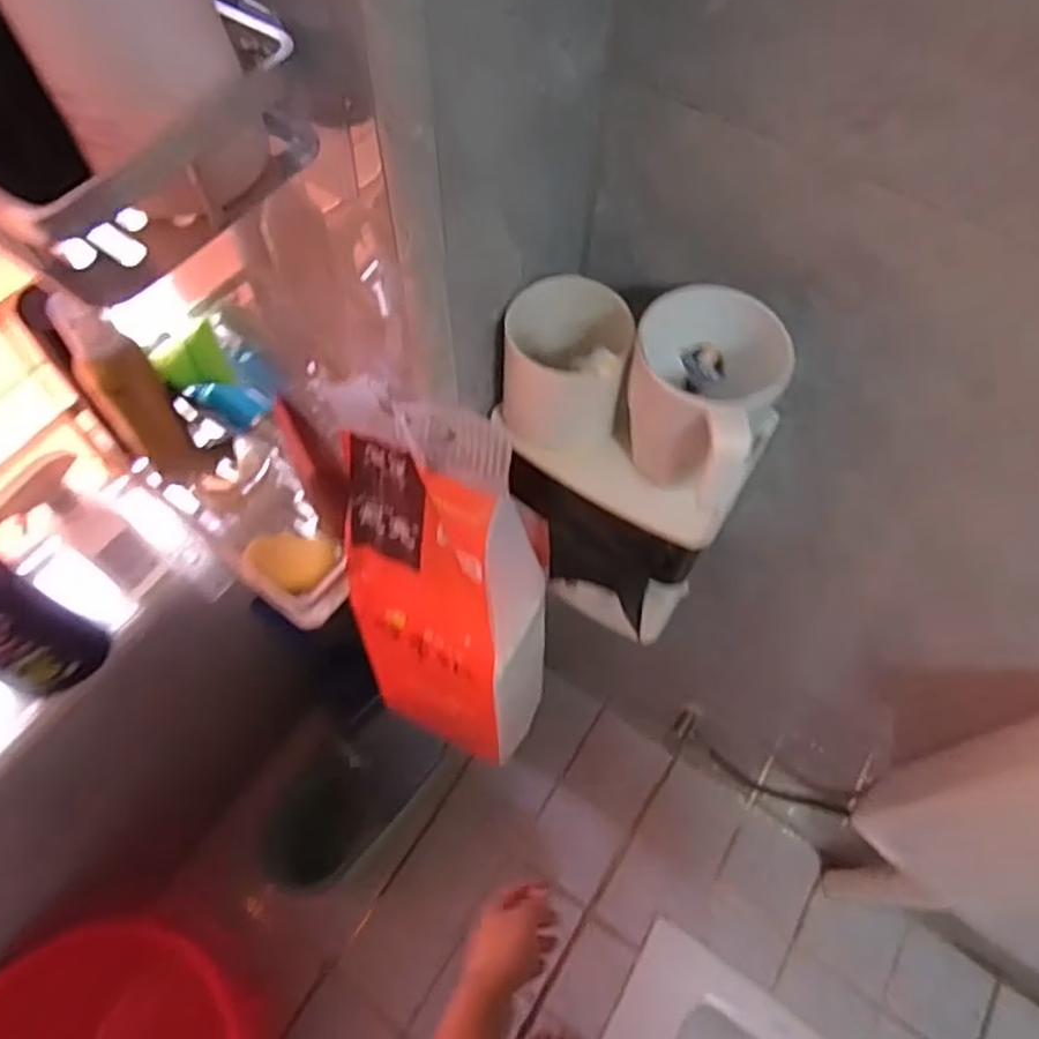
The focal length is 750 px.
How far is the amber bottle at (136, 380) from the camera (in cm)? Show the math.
Edge pixels: (58, 291), (189, 478)
Physical size ~ 18.1 cm
Size in pixels = sqrt((189 - 58)**2 + (478 - 291)**2) = 228 px
Distance from the camera = focal length * physical size / size in pixels = 750 * 18.1 / 228 = 59.5 cm
